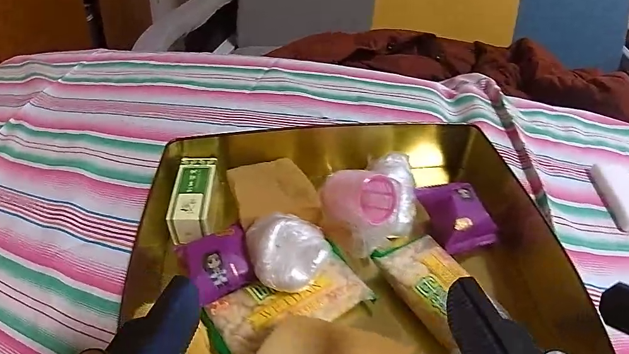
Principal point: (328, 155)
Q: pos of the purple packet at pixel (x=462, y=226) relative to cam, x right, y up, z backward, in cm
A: (10.4, -4.0, -27.4)
